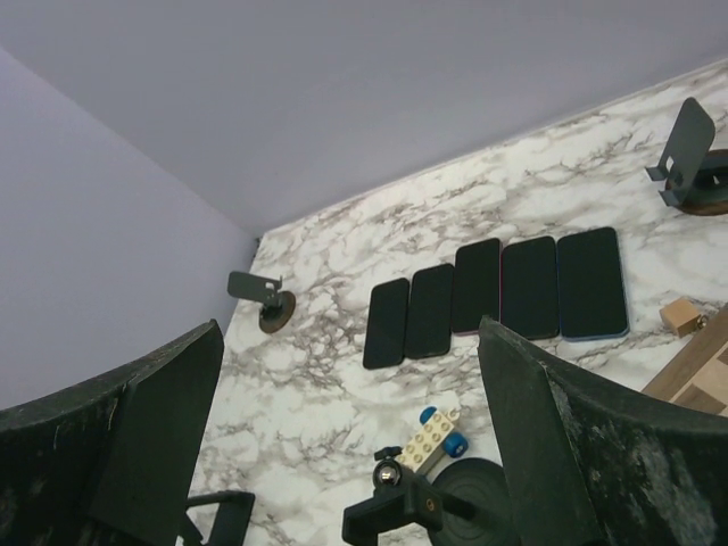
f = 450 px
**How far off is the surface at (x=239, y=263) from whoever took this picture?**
42.7 in.

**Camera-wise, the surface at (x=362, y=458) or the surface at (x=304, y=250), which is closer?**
The surface at (x=362, y=458).

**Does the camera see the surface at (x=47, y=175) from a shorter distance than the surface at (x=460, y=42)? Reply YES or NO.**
NO.

